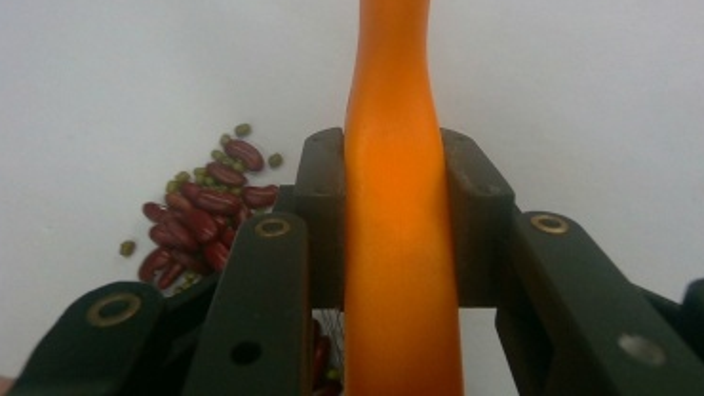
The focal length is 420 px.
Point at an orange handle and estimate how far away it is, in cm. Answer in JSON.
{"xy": [402, 318], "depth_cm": 7.3}
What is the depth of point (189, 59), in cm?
17.3
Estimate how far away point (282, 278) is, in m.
0.060
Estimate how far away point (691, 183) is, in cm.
16.7
